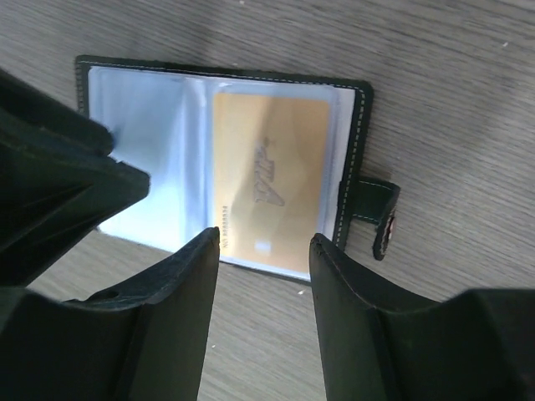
Input: Measured only along the gripper's pointing direction, how far away from the fingertips is the card holder at (252, 154)?
Output: 1.3 inches
Input: Measured only along the gripper's pointing direction, how far away from the fingertips is the yellowish-orange card marked VIP at (270, 138)?
Output: 1.4 inches
Input: Where is the card holder at (252, 154) left-right relative to the gripper fingers, and how far?
Output: Left 0.2 inches
